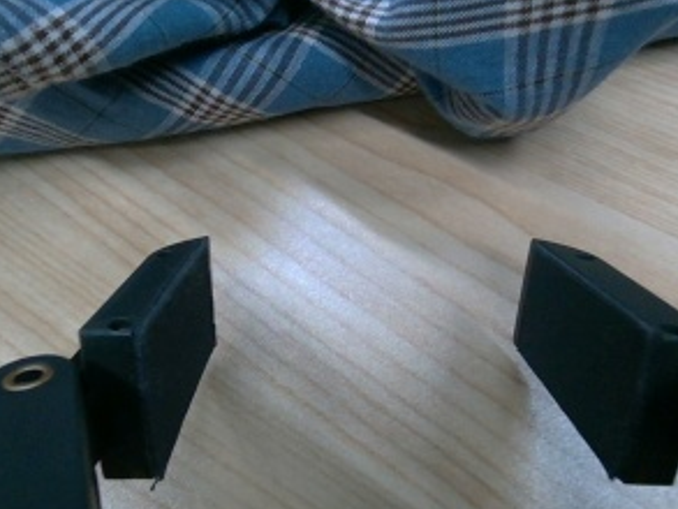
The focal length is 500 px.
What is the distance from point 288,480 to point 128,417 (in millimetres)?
42

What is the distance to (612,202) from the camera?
132 mm

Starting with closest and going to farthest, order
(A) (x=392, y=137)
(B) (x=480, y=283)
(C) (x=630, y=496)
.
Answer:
(C) (x=630, y=496)
(B) (x=480, y=283)
(A) (x=392, y=137)

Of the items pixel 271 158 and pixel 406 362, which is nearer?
pixel 406 362

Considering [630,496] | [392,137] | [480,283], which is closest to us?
[630,496]

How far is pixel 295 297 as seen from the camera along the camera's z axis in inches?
4.59

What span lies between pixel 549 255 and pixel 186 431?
77mm

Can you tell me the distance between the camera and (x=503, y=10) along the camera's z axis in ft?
0.32

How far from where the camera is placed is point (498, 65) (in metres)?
0.10

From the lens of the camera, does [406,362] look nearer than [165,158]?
Yes

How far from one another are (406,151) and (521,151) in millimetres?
32

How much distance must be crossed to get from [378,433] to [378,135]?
0.08m

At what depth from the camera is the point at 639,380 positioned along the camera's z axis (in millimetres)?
66

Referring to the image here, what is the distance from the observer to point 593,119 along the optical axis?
0.483 ft

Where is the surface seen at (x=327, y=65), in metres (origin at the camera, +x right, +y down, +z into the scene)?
(-0.003, -0.048, 0.127)

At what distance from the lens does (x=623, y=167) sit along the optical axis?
13.8 cm

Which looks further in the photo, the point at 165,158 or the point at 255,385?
the point at 165,158

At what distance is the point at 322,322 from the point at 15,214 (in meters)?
0.09

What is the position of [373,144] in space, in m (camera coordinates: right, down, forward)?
(0.010, -0.031, 0.141)

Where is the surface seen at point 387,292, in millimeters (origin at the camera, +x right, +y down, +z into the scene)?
(11, 9, 117)

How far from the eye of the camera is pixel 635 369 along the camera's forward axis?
6.7 centimetres

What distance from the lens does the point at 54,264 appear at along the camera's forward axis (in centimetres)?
11.9

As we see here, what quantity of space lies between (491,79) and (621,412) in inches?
2.74
